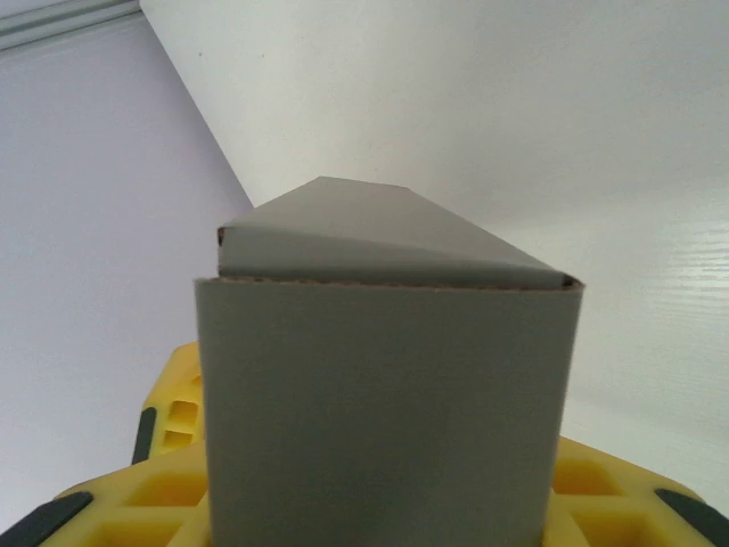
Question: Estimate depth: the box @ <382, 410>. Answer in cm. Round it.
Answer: It's about 5 cm away.

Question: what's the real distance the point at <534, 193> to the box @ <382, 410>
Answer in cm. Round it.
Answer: approx 23 cm

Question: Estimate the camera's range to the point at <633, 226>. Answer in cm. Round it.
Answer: It's about 21 cm away.

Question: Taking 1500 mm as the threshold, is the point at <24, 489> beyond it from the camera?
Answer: no

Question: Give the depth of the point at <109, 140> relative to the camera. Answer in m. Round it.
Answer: Roughly 0.68 m.

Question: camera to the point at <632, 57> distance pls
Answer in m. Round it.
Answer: I'd estimate 0.17 m.

